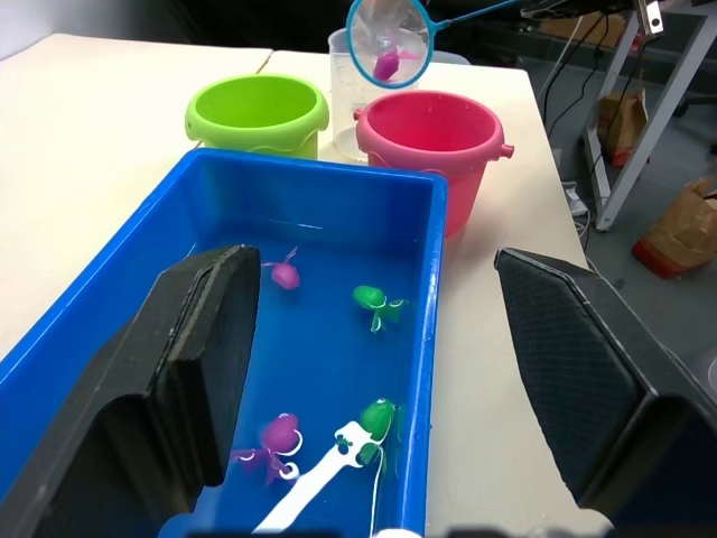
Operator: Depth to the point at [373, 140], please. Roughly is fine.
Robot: 0.33 metres
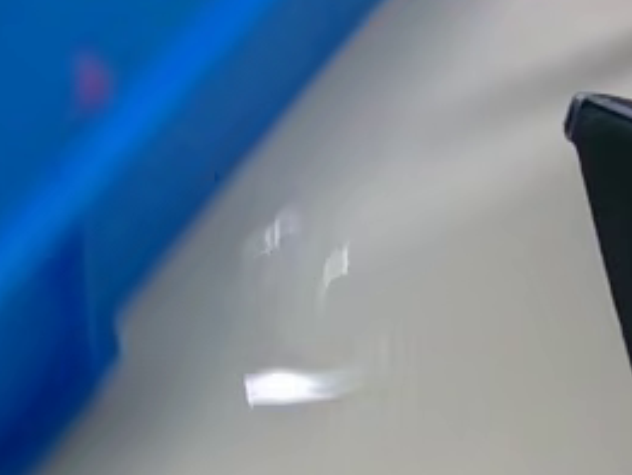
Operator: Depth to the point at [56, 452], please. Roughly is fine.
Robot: 0.21 metres
